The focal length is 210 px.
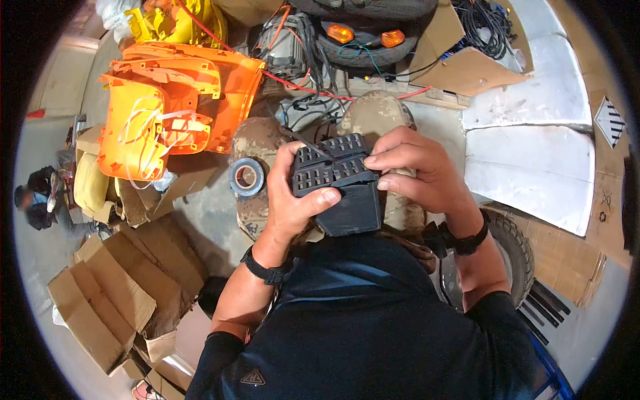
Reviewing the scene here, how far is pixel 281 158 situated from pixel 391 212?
24.2 cm

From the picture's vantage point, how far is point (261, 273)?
29.2 cm

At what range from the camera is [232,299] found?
287 mm

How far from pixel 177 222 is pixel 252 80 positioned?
821 mm

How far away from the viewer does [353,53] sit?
45.2 centimetres

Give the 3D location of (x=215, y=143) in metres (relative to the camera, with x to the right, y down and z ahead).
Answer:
(-0.369, -0.202, 0.593)

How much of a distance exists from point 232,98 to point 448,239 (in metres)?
0.675

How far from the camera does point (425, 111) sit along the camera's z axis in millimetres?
773

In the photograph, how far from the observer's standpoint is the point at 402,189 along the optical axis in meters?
0.225

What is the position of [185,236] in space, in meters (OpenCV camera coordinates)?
(-0.747, 0.179, 0.903)

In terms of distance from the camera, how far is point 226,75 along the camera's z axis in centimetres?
48.3

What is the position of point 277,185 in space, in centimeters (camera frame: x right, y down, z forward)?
(-6.0, -2.3, 25.2)

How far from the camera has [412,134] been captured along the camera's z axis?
0.665 feet

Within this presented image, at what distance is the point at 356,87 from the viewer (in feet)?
2.182

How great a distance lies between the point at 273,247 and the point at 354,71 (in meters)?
0.670

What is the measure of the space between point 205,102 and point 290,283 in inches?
21.24

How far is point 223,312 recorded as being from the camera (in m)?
0.285

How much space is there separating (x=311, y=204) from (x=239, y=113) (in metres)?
0.534
